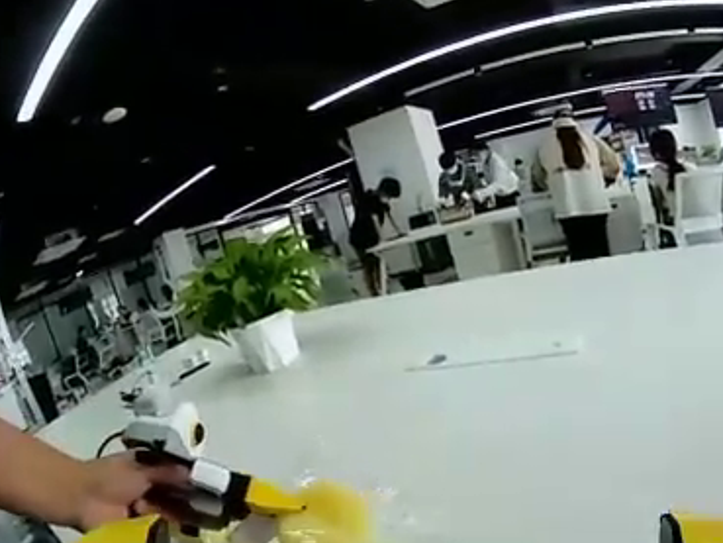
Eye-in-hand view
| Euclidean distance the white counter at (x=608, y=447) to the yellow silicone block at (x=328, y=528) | 278 mm |
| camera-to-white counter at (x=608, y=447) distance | 324 mm |
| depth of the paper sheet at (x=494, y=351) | 663 mm |
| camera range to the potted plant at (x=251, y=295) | 903 mm |
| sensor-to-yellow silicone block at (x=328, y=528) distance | 291 mm |
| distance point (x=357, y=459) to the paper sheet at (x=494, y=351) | 320 mm |
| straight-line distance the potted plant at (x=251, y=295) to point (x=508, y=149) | 5979 mm |
